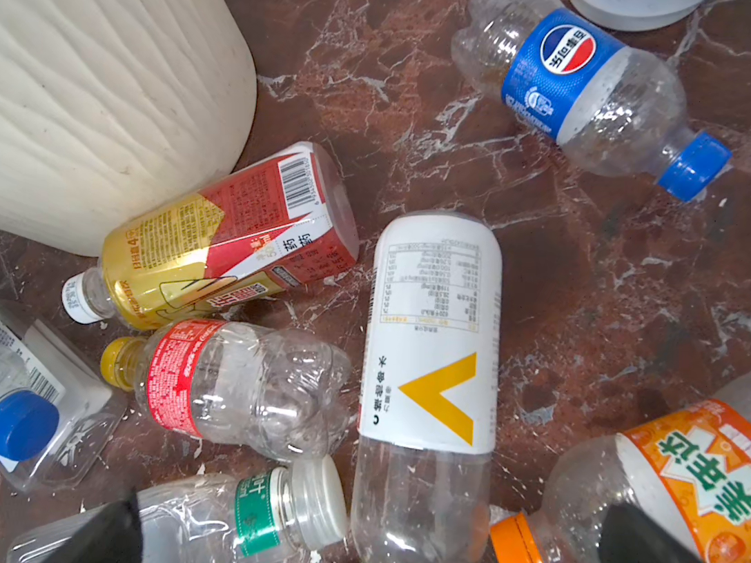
[request] Name the object, the white-labelled bottle at column 428, row 356 or the blue-labelled bottle at column 578, row 83, that is closer to the gripper's fingertips.
[a] the blue-labelled bottle
[b] the white-labelled bottle
[reply] b
[request] In the photo, is the blue-labelled bottle at column 578, row 83 right or left of the orange-labelled bottle at column 723, row 486?
[a] right
[b] left
[reply] b
[request] To get to the orange-labelled bottle at column 723, row 486, does the blue-labelled bottle at column 578, row 83 need to travel up or down in the frame?
[a] up
[b] down
[reply] b
